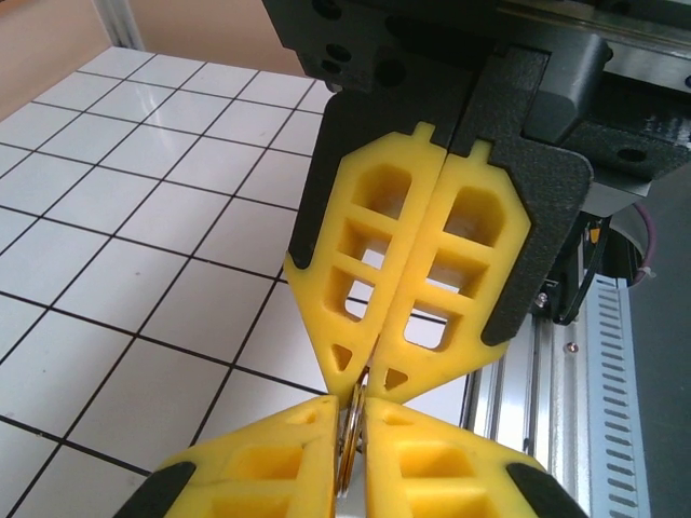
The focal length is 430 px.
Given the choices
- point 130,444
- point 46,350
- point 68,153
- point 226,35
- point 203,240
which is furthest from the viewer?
point 226,35

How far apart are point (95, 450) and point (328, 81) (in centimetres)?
34.7

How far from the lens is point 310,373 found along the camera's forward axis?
1.221 feet

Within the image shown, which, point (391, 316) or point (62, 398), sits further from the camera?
point (62, 398)

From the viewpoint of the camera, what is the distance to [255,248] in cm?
46.3

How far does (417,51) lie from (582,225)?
1.344ft

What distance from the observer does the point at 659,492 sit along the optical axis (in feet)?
1.02

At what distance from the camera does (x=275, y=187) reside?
526 millimetres

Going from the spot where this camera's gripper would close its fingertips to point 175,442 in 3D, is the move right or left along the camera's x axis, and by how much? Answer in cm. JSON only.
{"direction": "left", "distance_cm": 13.4}

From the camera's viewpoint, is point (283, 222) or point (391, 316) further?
point (283, 222)

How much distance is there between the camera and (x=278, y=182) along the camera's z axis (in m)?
0.53

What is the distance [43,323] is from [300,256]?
0.42m

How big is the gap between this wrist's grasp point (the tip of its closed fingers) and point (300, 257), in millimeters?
37

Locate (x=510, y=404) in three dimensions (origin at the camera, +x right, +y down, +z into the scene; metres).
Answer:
(0.139, 0.119, 0.355)

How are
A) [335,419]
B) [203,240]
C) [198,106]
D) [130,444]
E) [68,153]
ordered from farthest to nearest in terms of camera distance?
1. [198,106]
2. [68,153]
3. [203,240]
4. [130,444]
5. [335,419]

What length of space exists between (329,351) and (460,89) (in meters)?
0.06

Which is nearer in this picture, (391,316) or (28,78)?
(391,316)

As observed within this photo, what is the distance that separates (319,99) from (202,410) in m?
0.48

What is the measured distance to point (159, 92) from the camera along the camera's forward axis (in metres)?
0.67

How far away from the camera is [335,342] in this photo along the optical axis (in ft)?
0.31

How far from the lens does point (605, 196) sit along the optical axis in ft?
0.39

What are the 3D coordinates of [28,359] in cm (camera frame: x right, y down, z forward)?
(-28.3, 8.9, 38.0)

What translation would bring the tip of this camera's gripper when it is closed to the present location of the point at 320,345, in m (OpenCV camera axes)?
(-0.007, -0.015, 0.003)

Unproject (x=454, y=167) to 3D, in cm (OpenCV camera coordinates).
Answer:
(2.2, -1.8, 8.3)

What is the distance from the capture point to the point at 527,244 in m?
0.08

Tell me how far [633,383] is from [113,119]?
0.71 metres

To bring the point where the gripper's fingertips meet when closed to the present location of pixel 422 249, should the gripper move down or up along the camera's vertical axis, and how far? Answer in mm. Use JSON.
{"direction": "up", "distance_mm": 37}
